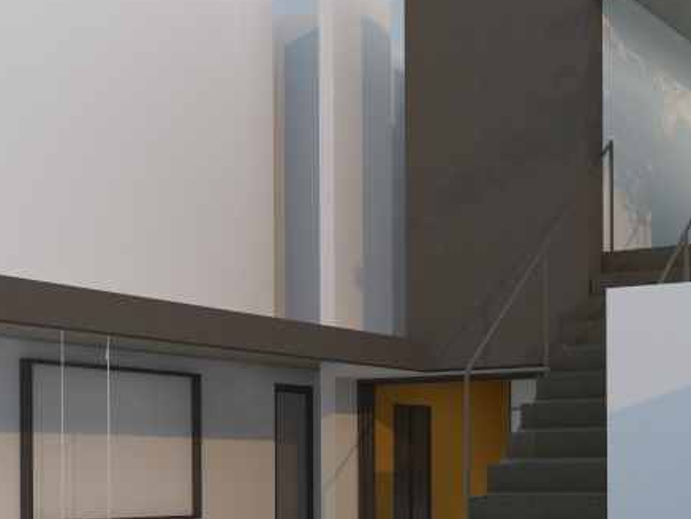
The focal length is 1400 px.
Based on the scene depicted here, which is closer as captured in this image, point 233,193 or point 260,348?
point 260,348

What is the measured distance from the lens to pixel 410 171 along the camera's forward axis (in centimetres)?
1238

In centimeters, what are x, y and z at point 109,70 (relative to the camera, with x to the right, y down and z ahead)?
(-192, -152, 1219)

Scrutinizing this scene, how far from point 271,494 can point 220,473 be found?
29.7 inches

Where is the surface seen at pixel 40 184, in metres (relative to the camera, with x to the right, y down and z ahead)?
(-2.35, -0.55, 11.42)

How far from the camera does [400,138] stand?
51.8ft

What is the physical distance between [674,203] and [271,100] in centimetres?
399

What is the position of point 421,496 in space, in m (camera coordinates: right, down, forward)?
(0.76, 2.38, 14.02)

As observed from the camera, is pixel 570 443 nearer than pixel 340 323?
Yes

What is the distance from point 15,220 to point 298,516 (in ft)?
14.1

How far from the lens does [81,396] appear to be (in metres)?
11.5

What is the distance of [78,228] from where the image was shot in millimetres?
11697

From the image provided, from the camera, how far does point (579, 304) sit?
433 inches

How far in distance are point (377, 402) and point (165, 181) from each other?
113 inches

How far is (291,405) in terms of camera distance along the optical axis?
13822 millimetres

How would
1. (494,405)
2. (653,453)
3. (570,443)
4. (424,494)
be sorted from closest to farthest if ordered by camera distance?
(653,453), (570,443), (424,494), (494,405)

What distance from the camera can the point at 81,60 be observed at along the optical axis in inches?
470

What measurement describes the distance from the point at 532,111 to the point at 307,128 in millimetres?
3375

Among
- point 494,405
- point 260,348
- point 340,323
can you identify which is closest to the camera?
point 260,348

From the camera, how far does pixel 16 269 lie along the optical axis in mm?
11121

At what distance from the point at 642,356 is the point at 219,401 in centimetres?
525

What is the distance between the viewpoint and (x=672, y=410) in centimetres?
843
